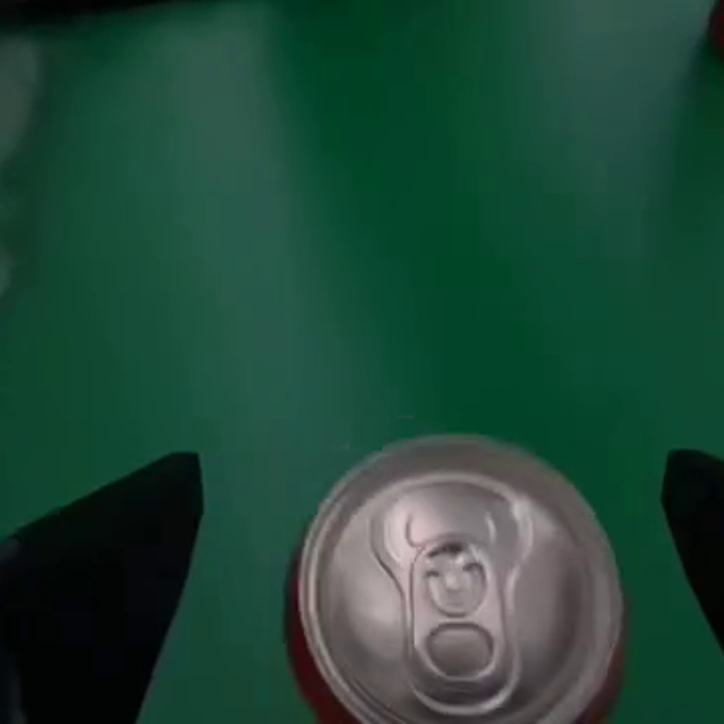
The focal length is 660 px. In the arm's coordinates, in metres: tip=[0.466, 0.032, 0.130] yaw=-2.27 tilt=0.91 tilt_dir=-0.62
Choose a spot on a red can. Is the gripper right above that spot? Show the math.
Red can: at (455, 580)
Spot straight below the gripper: (420, 490)
Gap right in the image ≈ 0.005 m
Gap up in the image ≈ -0.015 m
Image right, in the arm's axes = (cos(yaw), sin(yaw)) = (cos(-2.27), sin(-2.27)) = (-0.644, -0.765)
Image up, in the arm's axes = (-sin(yaw), cos(yaw)) = (0.765, -0.644)
Move = gap right × image right + gap up × image up = 0.005 × (-0.644, -0.765) + (-0.015) × (0.765, -0.644) = (-0.015, 0.006) m
Goal = tip + move = (0.466, 0.032) + (-0.015, 0.006) = (0.451, 0.038) m
Distance to move = √((-0.015)² + 0.006²) = 0.016 m
Lined up (within 0.02 m)? 0.016 < 0.02, so yes
